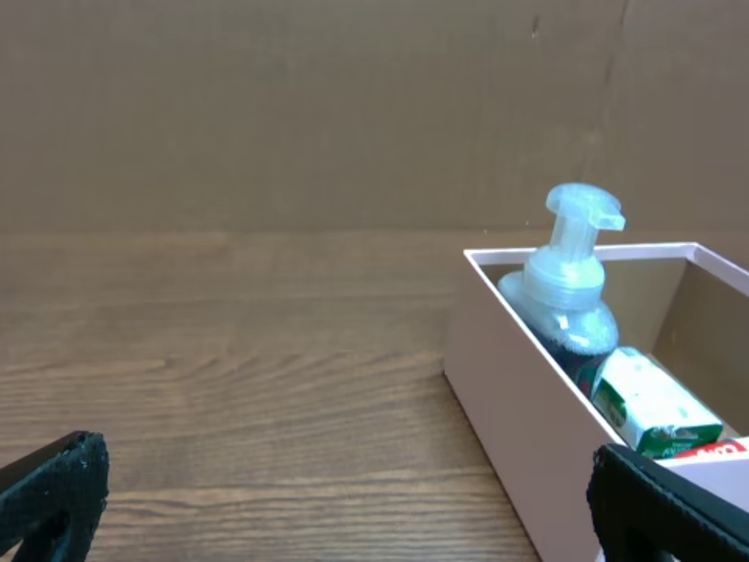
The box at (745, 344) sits 0.362 meters from the gripper's fingertips.
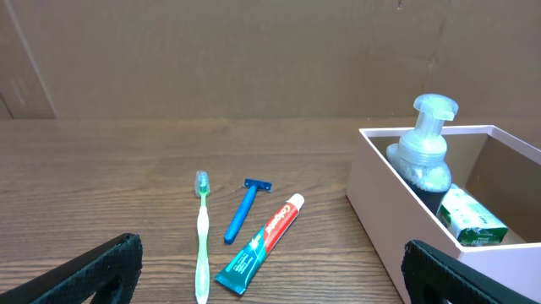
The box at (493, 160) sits 0.391 meters from the gripper's fingertips.
